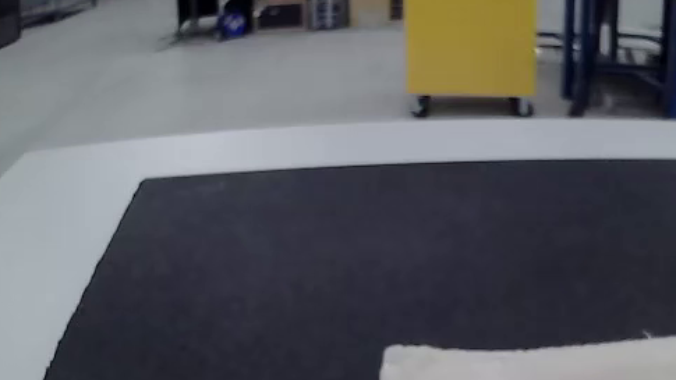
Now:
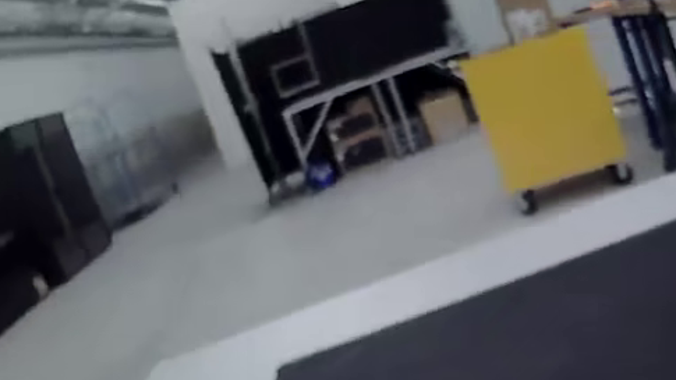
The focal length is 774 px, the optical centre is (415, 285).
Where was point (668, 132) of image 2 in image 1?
[582, 88]
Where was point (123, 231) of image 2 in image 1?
[33, 30]
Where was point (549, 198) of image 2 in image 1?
[443, 108]
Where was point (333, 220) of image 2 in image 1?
[231, 70]
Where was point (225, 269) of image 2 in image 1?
[115, 88]
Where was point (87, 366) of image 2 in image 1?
out of view
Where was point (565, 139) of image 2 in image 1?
[479, 61]
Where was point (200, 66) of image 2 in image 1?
out of view
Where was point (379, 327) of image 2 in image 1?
[251, 169]
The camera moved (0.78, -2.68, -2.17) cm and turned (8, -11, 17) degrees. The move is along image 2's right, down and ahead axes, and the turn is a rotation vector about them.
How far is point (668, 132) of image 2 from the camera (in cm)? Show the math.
Match in image 1: (582, 88)
Lens distortion: too large to triangulate
Depth ≈ 398.1 cm
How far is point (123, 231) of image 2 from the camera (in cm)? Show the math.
Match in image 1: (33, 30)
Lens distortion: too large to triangulate
Depth ≈ 793.3 cm
